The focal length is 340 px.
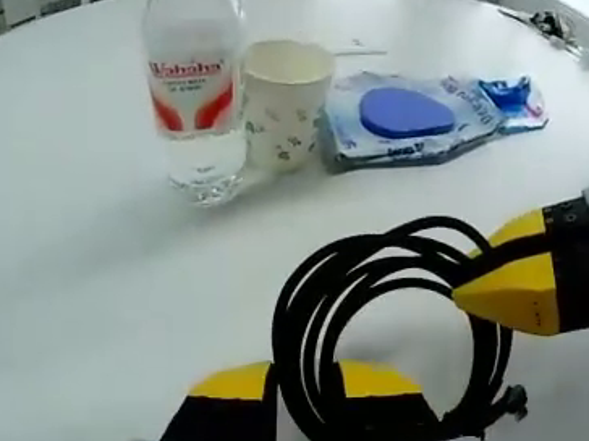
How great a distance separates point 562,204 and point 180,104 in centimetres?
19.0

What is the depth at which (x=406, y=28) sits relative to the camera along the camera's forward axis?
544 mm

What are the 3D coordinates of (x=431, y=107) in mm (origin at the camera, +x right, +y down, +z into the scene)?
(141, -117, 319)

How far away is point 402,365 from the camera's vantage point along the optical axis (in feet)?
0.539

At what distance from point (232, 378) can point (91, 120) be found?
0.308 metres

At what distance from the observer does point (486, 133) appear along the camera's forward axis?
0.305 m

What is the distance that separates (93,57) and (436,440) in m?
0.543

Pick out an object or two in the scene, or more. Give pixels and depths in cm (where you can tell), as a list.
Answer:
- clear water bottle (194, 71)
- flat blue packet (416, 120): 30.0 cm
- round white table (20, 249): 18.9 cm
- coiled black cable (303, 314)
- paper cup (287, 104): 20.0 cm

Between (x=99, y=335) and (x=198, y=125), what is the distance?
0.130 meters

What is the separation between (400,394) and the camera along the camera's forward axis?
8.0 centimetres

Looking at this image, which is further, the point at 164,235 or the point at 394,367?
the point at 164,235

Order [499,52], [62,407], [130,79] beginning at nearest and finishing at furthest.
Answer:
[62,407] → [130,79] → [499,52]

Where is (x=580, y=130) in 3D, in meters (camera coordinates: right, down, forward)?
(0.455, -0.143, 0.388)

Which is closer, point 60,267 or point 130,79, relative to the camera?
point 60,267

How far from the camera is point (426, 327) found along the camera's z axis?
0.593 feet

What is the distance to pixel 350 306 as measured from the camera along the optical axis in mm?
133

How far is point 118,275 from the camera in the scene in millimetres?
188

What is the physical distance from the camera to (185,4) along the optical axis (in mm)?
129
